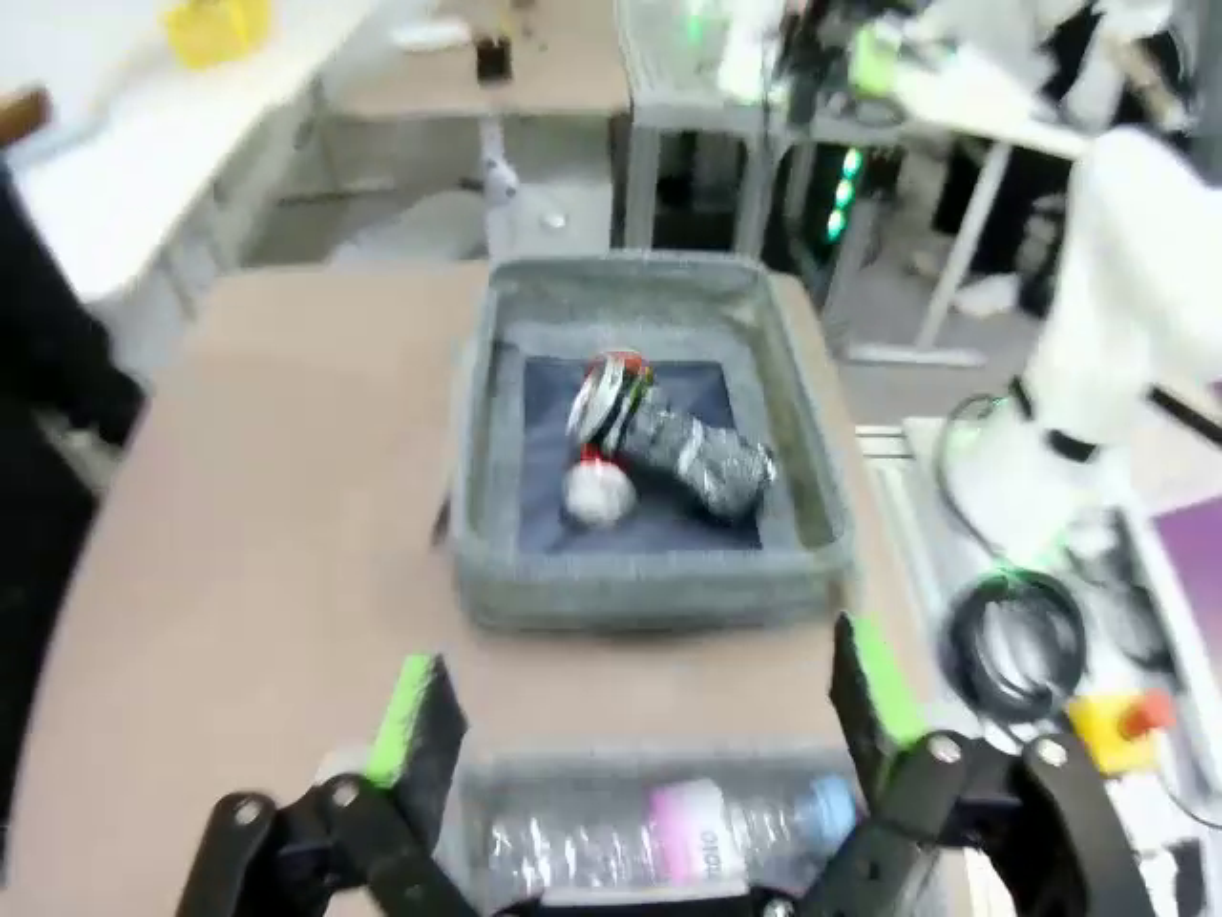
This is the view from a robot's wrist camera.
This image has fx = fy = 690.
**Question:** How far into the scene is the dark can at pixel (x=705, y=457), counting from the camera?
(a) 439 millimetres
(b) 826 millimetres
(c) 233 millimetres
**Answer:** a

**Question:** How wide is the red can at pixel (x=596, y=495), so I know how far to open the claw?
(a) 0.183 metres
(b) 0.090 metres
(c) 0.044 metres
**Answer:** c

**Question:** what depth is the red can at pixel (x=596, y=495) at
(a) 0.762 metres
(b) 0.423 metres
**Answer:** b

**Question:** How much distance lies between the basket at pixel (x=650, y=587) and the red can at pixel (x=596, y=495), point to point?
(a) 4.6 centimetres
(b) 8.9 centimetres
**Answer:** b

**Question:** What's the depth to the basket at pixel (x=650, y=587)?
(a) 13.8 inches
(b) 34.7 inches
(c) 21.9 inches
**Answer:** a

